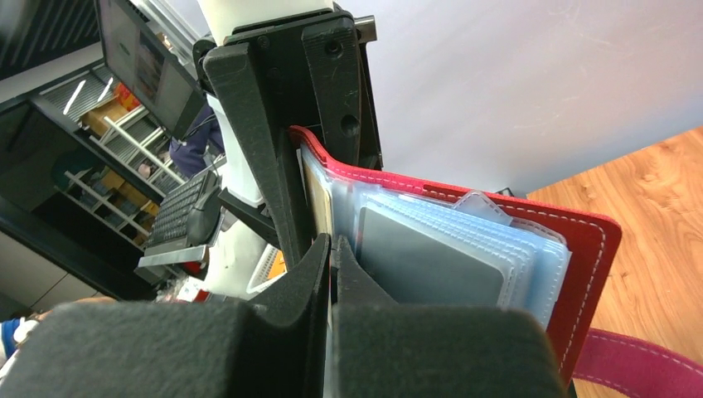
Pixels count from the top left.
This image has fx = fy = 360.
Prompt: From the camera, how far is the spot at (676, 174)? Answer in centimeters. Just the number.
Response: 48

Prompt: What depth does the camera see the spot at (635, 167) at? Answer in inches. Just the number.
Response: 21

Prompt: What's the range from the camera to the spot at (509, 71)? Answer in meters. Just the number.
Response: 0.56

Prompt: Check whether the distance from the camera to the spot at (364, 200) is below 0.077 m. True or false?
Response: False

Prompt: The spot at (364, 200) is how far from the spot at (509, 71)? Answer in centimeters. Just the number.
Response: 53

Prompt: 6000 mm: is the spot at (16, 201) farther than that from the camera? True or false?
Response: False

